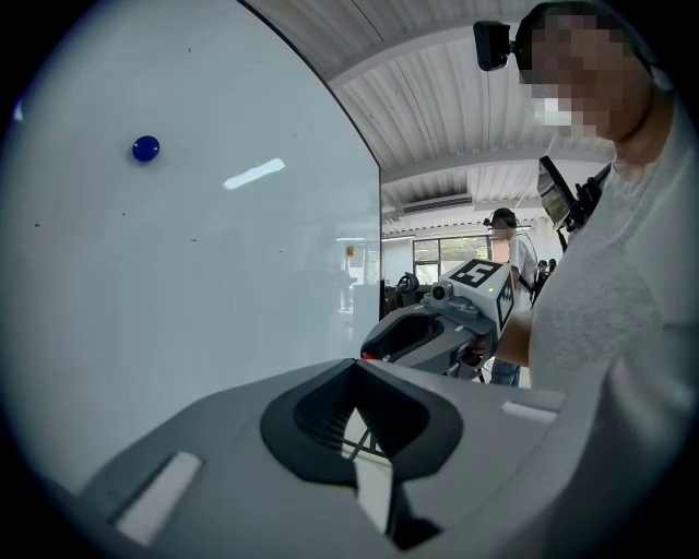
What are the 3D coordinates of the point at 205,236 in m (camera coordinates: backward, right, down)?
(-0.151, -0.167, -0.048)

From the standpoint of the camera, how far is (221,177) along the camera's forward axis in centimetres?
15.6

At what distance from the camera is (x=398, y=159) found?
89.46 inches

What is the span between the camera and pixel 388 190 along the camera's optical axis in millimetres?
3262

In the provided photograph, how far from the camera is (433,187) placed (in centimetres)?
296.4

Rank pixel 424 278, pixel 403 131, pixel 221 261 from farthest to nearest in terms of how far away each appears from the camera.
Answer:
pixel 424 278, pixel 403 131, pixel 221 261

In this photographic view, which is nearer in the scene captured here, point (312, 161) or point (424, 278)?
point (312, 161)

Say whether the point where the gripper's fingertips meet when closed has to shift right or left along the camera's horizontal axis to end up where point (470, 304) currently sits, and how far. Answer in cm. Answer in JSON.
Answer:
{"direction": "right", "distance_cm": 12.6}

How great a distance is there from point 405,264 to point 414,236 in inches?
36.44

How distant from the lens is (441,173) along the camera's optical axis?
7.115 ft

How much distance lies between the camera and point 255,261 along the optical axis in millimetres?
214

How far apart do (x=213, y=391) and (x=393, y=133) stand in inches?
106.10

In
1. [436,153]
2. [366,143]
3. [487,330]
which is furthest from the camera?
[436,153]

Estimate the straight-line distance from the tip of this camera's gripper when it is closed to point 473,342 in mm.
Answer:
131

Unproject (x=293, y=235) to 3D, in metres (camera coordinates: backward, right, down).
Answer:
(-0.280, -0.103, -0.077)

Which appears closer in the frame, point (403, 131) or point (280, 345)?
point (280, 345)

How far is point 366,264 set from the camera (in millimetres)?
592

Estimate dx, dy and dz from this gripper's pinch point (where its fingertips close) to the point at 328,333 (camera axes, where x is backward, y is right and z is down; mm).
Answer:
(-268, -62, 78)

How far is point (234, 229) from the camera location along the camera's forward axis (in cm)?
18.3

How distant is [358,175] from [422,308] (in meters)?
0.53

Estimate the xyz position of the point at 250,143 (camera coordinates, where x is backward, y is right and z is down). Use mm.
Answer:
(-183, -151, -203)

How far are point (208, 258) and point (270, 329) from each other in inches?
5.36

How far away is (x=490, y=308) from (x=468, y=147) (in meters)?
2.96

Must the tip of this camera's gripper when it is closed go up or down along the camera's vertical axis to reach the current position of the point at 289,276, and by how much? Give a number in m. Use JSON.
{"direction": "up", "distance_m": 0.056}

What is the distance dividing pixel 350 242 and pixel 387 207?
12.530 feet

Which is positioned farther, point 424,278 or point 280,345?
point 424,278

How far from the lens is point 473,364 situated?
0.15m
